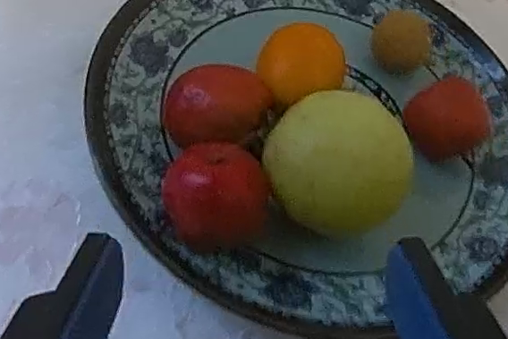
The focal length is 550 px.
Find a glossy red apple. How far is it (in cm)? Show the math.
Position in the image: (216, 186)
Opposite edges: (162, 203), (269, 186)
Apparent span = sqrt((269 - 162)^2 + (203 - 186)^2) = 108 px
Actual span ≈ 3.1 cm
Depth = focal length * actual span / apparent span = 550 * 3.1 / 108 = 15.8 cm
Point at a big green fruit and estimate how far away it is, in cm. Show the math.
Position in the image: (335, 157)
Opposite edges: (302, 98), (375, 224)
Apparent span = sqrt((375 - 302)^2 + (224 - 98)^2) = 146 px
Actual span ≈ 4.4 cm
Depth = focal length * actual span / apparent span = 550 * 4.4 / 146 = 16.6 cm
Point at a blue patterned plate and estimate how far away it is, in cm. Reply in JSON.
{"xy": [216, 8], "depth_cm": 23.1}
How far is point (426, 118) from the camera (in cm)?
19.5
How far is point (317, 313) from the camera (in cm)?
15.2
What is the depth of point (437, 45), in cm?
24.1
